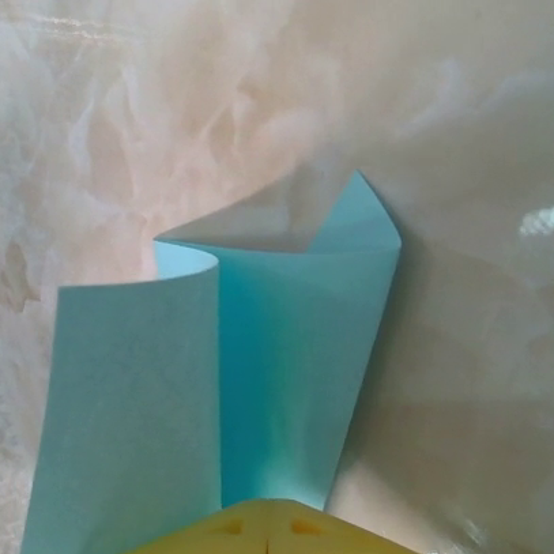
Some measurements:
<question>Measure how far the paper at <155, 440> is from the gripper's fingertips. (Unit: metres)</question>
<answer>Around 0.030 metres.</answer>
